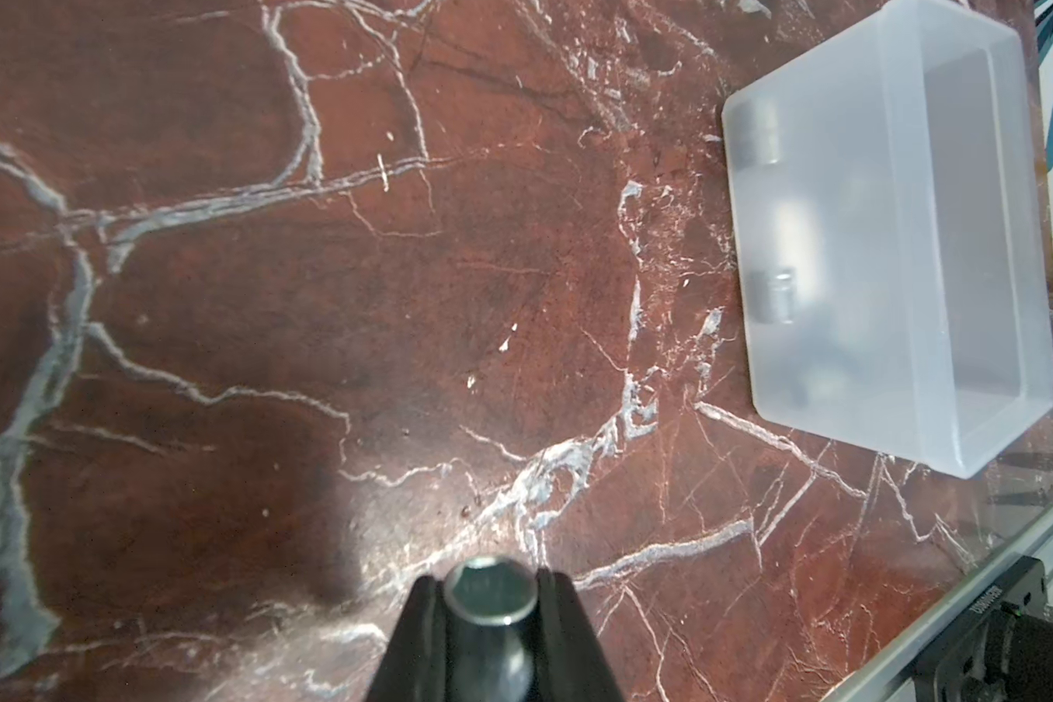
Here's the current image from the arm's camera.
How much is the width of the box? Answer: Just about 12.5 cm.
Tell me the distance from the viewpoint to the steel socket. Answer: Maybe 8.4 cm.
